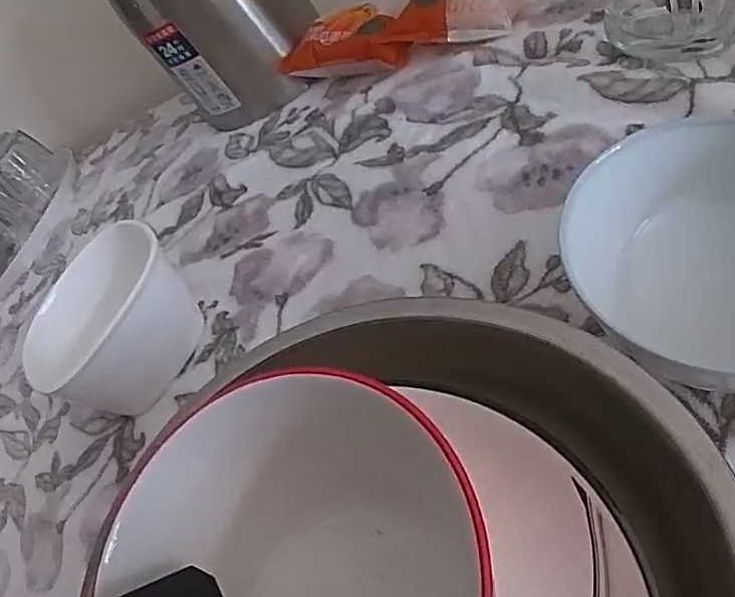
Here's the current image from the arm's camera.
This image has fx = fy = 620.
**How far does the camera sit from the surface at (17,267), in inches? A rough figure will do.**
about 24 inches

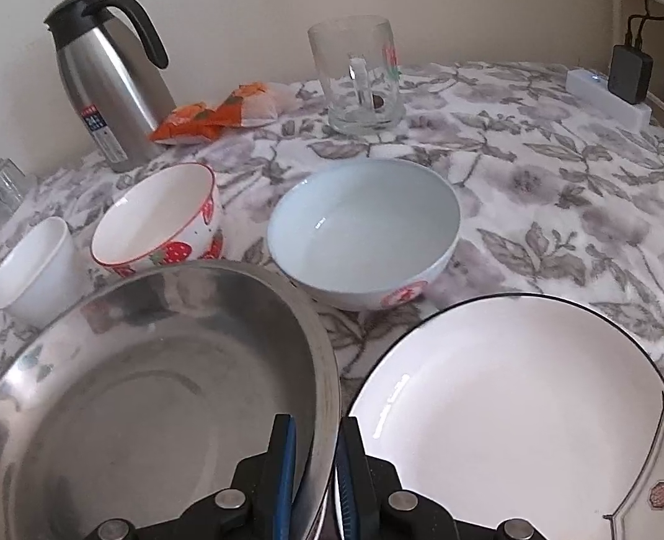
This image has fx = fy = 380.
**How far does the camera sit from the surface at (5,482), in inches? A rough figure will do.**
about 5 inches

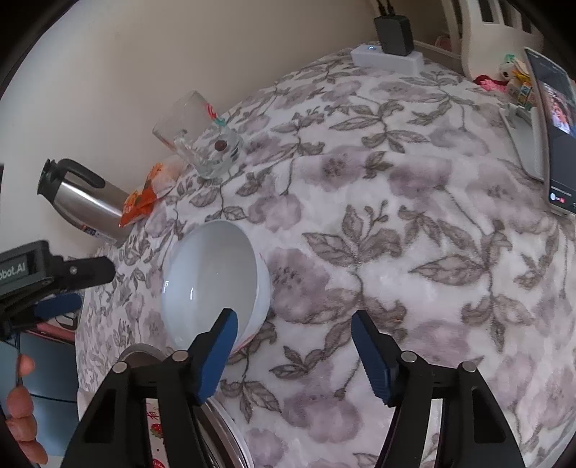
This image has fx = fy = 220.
**How far does the camera sit from the surface at (271,291), in inches? A rough figure will do.**
about 7 inches

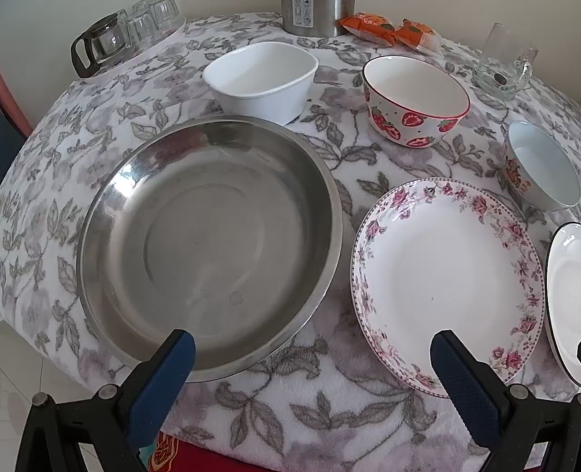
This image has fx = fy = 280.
**How far does the camera sit from the surface at (361,260), in inches? A rough figure will do.**
about 8 inches

